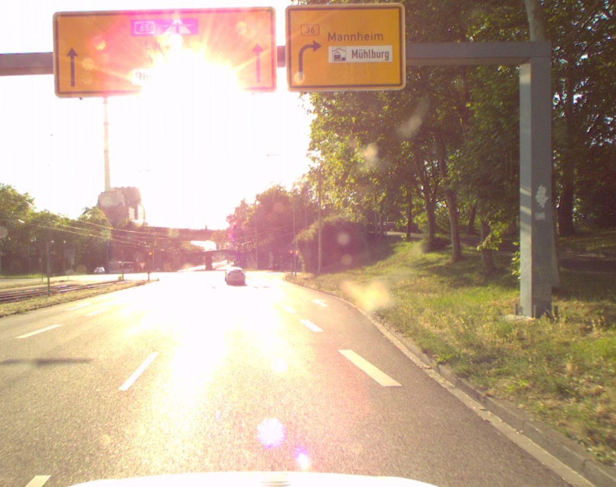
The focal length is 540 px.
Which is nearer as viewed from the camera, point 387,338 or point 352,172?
point 387,338

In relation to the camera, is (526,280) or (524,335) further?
(526,280)

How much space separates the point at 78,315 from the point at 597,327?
589 inches

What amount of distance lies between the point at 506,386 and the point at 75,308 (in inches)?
750

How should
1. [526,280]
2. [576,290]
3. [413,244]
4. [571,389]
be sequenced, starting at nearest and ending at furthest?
[571,389]
[526,280]
[576,290]
[413,244]

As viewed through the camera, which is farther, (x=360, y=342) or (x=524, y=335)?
(x=360, y=342)

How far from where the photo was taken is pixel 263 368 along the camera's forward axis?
7952 millimetres

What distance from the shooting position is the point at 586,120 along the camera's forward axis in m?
13.7

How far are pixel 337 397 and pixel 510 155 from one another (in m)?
10.4

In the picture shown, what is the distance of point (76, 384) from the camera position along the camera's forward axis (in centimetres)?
680

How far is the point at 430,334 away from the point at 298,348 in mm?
2331

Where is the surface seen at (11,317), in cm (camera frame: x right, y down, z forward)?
(-1052, 259, 1781)

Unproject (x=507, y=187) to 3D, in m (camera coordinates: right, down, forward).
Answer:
(5.43, -1.53, 16.18)

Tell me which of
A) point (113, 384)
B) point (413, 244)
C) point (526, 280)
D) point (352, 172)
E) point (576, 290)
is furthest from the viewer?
point (413, 244)

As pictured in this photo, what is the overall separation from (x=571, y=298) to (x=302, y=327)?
630 cm

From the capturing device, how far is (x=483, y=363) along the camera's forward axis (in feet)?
24.9

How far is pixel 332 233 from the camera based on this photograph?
63.0m

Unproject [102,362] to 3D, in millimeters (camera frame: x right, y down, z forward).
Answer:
(-3410, 1928, 8439)

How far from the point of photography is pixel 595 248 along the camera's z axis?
97.2 ft

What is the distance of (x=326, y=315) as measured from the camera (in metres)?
17.2

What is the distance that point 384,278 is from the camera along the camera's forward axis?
3609 centimetres

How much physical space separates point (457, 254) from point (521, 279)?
2237 centimetres

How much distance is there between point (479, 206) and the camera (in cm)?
1573
